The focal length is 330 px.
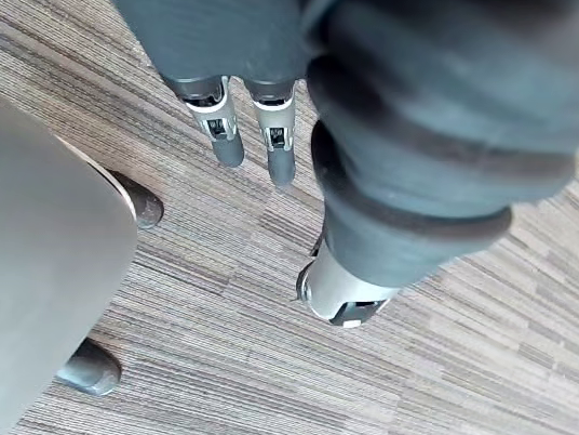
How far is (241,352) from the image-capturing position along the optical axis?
602 mm

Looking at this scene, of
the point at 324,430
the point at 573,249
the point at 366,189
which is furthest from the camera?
the point at 573,249

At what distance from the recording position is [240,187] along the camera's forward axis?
23.25 inches

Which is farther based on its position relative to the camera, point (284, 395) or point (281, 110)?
point (284, 395)

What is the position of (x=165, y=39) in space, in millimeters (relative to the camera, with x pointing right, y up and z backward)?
(-29, 41, -80)

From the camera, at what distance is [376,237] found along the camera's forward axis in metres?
0.077

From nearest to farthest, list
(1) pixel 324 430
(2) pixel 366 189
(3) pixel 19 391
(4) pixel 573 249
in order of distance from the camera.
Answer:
1. (2) pixel 366 189
2. (3) pixel 19 391
3. (1) pixel 324 430
4. (4) pixel 573 249

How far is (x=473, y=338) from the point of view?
0.754 metres

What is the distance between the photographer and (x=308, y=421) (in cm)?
64.1

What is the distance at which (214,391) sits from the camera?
1.941 feet

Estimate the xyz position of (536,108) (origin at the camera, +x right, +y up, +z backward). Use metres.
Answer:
(0.041, 0.018, -0.051)

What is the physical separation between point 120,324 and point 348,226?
0.575 metres

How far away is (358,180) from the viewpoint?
0.072m

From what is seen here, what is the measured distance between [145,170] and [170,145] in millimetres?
56

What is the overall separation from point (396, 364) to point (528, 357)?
16.23 inches

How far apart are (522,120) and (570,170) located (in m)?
0.020

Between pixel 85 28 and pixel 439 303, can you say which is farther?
pixel 439 303

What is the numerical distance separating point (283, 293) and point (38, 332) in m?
0.493

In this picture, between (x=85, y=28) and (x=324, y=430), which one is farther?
(x=324, y=430)

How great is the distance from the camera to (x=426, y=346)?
28.28 inches

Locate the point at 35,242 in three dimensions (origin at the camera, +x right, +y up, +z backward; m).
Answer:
(-0.100, -0.010, -0.140)

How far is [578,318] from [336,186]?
1152 mm

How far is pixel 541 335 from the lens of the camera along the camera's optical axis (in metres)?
0.811
